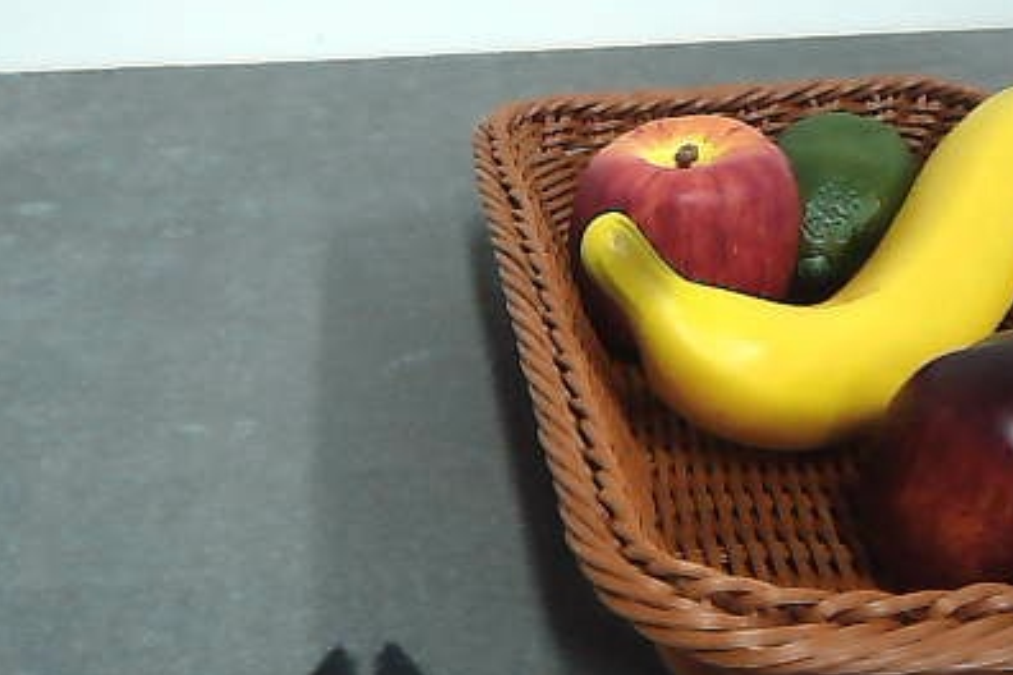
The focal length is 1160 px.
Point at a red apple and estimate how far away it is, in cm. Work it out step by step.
Location: (702, 182)
Edge pixels: (582, 174), (800, 217)
Apparent span = √((800 - 582)² + (217 - 174)²) = 222 px
Physical span ≈ 6.5 cm
Depth = focal length × physical span / apparent span = 1160 × 6.5 / 222 = 34.0 cm
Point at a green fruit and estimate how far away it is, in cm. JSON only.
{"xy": [850, 159], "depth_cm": 38.0}
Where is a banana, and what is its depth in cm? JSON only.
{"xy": [766, 374], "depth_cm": 29.6}
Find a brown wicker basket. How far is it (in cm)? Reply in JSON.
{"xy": [714, 543], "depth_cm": 30.0}
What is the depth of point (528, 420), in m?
0.366
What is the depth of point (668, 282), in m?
0.298
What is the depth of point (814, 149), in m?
0.384
